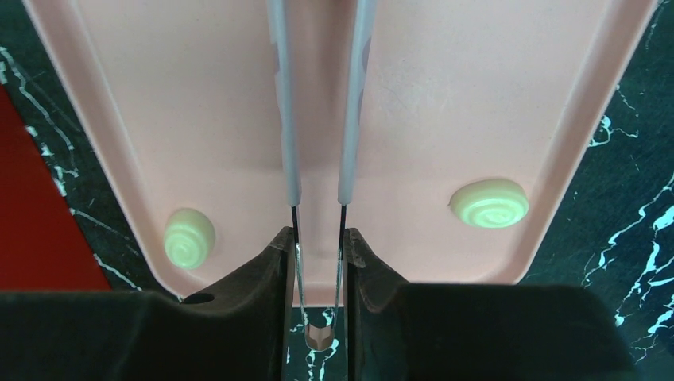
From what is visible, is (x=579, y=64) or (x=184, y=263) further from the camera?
(x=184, y=263)

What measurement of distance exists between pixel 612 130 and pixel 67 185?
27.7 cm

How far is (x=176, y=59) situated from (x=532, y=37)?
14.4 cm

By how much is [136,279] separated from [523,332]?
24.8 cm

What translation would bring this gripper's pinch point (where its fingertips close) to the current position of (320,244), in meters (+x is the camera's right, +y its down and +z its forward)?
(-0.002, 0.012, 0.054)

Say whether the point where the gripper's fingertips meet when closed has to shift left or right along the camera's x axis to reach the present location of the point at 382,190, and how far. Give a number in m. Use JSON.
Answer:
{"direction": "right", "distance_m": 0.031}

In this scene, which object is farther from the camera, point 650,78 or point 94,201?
point 94,201

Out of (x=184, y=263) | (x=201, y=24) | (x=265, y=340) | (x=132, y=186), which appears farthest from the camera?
(x=184, y=263)

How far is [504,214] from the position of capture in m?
0.174

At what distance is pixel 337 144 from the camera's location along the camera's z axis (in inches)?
6.48

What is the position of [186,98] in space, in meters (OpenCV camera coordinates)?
(-0.066, -0.042, 0.150)

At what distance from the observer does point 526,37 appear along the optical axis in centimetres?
13.7

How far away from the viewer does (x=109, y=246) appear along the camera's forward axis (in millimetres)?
207

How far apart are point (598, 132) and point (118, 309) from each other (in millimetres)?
204

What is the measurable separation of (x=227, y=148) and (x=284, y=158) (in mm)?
27

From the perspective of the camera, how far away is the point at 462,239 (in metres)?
0.203

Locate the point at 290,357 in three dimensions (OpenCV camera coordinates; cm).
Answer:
(-3.9, 13.6, 28.5)

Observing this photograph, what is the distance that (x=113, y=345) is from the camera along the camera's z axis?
3.2cm

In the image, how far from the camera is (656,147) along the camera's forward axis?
6.74 inches

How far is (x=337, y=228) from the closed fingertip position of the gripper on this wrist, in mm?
47

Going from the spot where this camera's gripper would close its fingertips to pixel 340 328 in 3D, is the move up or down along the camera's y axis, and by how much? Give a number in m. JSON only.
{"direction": "down", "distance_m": 0.084}

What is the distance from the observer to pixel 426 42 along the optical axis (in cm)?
13.8

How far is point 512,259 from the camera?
21.0 cm

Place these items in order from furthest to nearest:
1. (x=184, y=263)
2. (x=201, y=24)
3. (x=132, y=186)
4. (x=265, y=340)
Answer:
1. (x=184, y=263)
2. (x=132, y=186)
3. (x=201, y=24)
4. (x=265, y=340)

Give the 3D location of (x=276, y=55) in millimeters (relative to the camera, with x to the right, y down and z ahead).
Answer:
(-25, -56, 138)

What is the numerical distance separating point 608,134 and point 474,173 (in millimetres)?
66

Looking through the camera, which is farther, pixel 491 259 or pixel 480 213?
pixel 491 259
